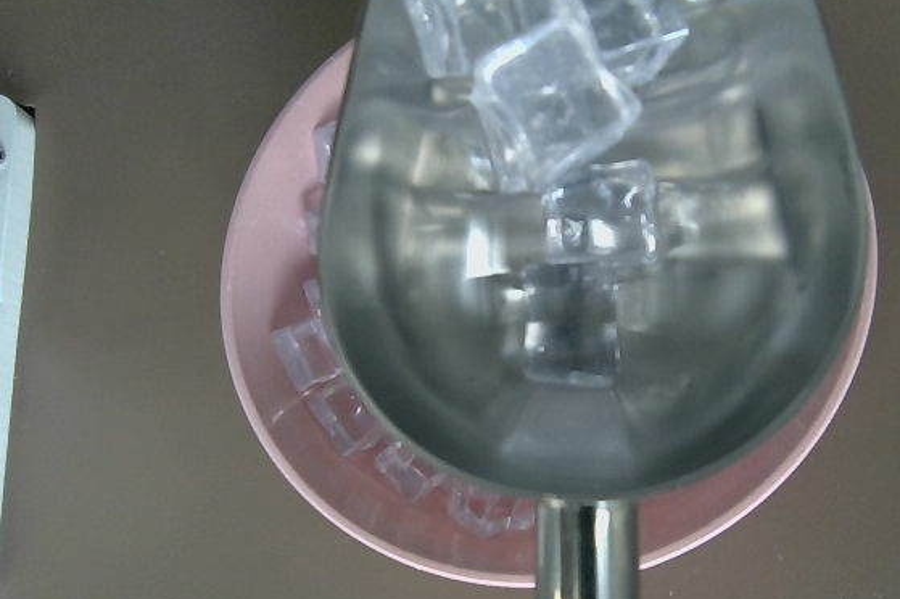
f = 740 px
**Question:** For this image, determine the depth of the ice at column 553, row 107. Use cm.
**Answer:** roughly 14.2 centimetres

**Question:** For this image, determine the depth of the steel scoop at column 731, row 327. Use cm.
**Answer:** roughly 12.8 centimetres

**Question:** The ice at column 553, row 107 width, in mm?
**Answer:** roughly 26 millimetres

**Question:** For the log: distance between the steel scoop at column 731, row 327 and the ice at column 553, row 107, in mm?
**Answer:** roughly 54 millimetres

